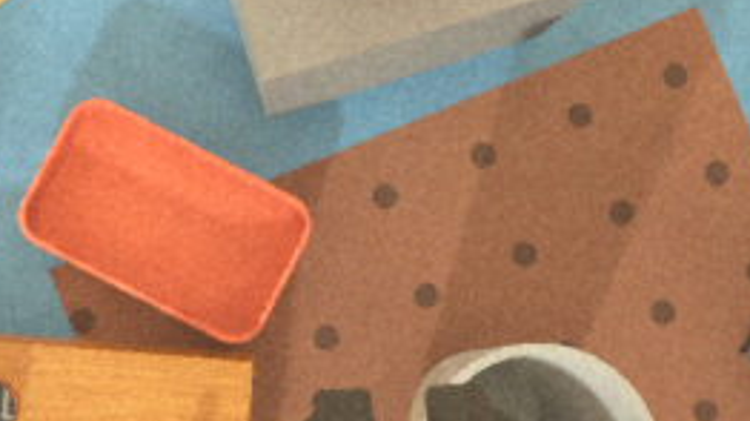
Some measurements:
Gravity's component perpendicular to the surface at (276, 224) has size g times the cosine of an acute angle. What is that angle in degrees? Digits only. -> 0
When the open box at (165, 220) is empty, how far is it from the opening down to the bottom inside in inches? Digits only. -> 0.6
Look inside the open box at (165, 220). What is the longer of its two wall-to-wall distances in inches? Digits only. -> 3.5
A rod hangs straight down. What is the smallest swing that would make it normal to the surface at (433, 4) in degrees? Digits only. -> 0
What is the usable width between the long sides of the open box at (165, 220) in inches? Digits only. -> 2.1
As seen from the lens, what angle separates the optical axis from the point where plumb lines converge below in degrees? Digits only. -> 6
